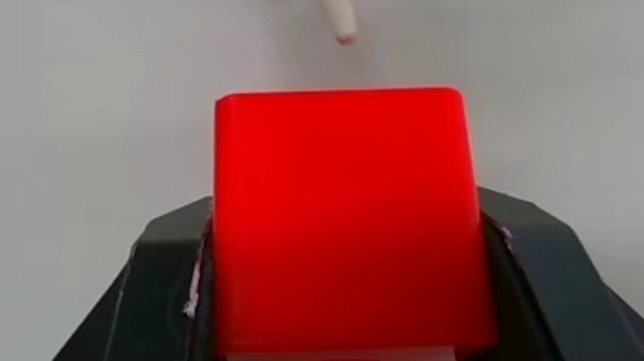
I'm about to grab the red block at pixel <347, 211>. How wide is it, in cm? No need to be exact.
approx. 3cm
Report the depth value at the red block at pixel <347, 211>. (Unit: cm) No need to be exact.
approx. 8cm
